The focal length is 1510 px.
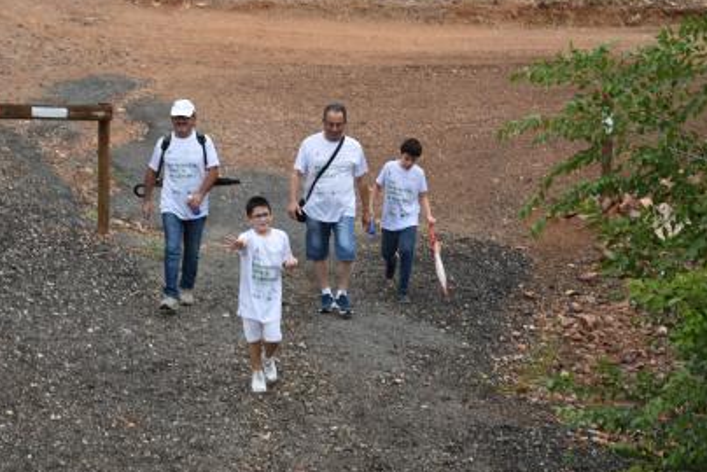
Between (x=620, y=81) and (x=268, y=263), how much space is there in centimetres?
284

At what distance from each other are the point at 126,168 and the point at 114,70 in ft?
11.4

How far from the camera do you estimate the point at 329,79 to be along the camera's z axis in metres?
19.7

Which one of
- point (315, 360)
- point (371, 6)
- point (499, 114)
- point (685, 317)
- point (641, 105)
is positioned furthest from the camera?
point (371, 6)

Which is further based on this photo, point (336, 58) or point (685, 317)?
point (336, 58)

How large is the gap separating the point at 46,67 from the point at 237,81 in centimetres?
247

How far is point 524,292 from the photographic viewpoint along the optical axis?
14452 millimetres

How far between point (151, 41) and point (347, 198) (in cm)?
912

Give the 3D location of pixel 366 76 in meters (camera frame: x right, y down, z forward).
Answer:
(0.17, -2.10, 19.79)

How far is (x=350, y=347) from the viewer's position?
39.4ft

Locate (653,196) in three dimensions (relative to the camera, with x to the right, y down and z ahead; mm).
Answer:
(1785, -235, 9078)

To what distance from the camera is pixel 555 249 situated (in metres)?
15.8

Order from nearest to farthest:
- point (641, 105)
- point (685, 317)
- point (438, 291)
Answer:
point (685, 317), point (641, 105), point (438, 291)

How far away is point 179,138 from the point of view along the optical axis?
12.0 meters

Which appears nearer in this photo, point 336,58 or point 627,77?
point 627,77

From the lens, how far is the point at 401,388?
37.5 ft

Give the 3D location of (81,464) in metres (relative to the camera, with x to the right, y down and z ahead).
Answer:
(-1.73, 1.45, 9.54)

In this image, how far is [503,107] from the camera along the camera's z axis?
62.8 feet

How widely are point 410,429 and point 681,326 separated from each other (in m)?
4.36

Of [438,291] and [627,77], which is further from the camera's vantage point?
[438,291]

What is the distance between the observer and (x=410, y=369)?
466 inches

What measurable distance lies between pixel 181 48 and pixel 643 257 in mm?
12997

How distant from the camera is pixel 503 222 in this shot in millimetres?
16415
